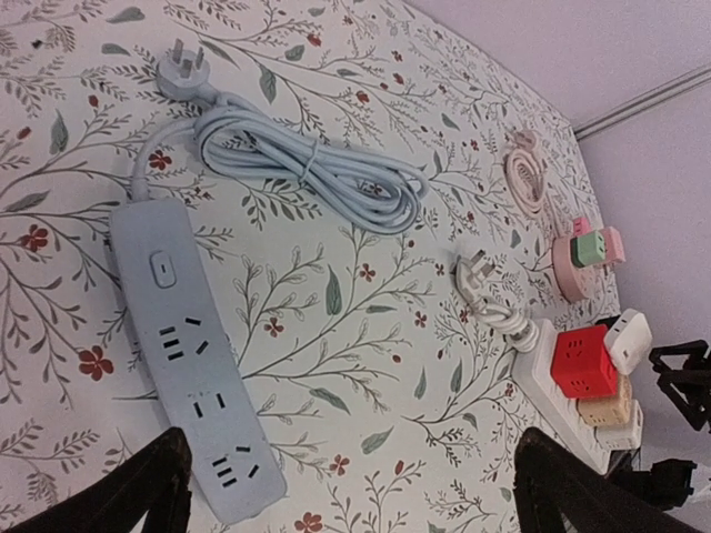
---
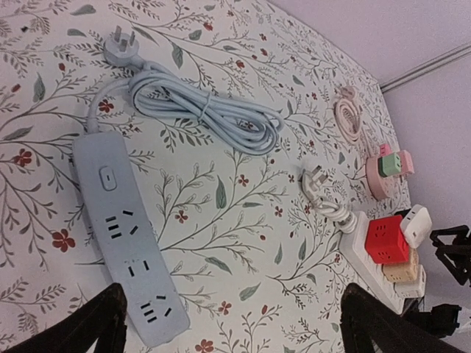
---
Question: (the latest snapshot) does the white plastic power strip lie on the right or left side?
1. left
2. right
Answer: 2.

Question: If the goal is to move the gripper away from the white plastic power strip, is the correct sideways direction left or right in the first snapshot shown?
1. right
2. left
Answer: 2.

